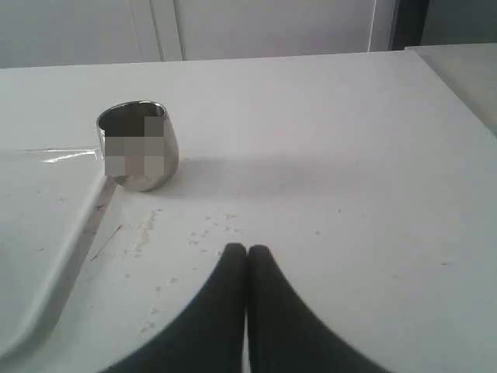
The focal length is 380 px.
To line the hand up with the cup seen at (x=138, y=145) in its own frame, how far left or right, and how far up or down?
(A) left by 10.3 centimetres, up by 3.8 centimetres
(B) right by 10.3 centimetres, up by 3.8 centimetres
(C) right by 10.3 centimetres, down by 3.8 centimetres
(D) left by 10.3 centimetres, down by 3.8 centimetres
D

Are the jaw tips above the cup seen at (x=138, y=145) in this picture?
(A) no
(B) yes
A

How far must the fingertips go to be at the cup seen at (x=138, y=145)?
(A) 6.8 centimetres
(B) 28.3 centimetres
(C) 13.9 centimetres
B

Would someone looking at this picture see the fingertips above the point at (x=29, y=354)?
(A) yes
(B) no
A

